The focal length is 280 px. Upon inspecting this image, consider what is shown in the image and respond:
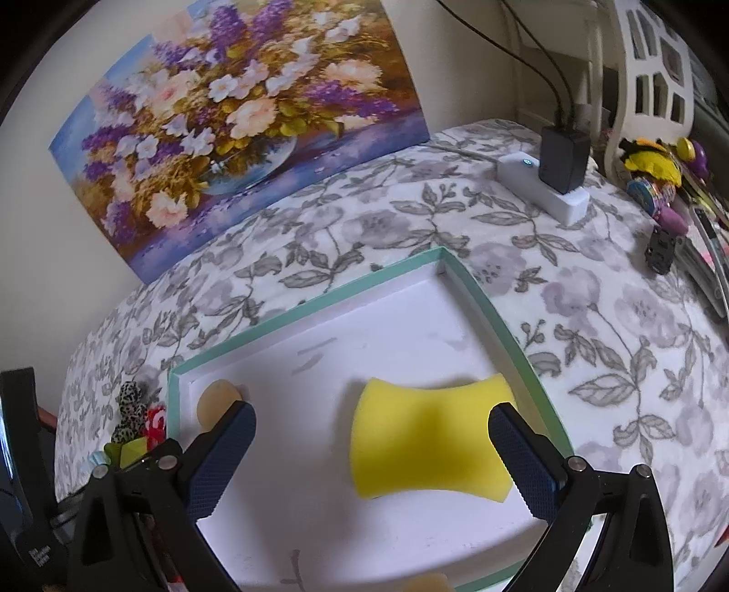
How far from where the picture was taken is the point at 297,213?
36.2cm

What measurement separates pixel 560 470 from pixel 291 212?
0.403m

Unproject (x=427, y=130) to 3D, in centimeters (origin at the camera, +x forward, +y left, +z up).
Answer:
(37.0, -9.4, 30.7)

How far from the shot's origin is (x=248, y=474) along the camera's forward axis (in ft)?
0.618

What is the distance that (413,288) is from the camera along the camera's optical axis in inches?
9.39

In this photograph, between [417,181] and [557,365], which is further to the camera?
[417,181]

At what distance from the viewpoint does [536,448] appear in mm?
70

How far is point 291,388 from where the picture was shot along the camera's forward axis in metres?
0.220

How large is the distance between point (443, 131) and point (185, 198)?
450mm

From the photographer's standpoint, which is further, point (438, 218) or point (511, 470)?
point (438, 218)

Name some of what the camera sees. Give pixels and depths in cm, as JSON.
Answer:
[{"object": "tan round puff", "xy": [217, 400], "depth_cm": 21.4}, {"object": "flower painting", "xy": [237, 122], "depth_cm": 29.6}, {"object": "black plug", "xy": [555, 181], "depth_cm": 21.4}, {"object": "yellow sponge", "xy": [426, 444], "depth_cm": 14.1}]

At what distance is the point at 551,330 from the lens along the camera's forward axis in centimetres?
18.5

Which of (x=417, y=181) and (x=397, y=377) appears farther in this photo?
(x=417, y=181)

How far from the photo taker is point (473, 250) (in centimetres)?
24.5

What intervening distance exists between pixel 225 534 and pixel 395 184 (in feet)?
1.400

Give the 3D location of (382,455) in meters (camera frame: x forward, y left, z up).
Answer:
(0.146, -0.008, -0.076)

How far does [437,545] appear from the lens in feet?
0.431

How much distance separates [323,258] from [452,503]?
0.257m
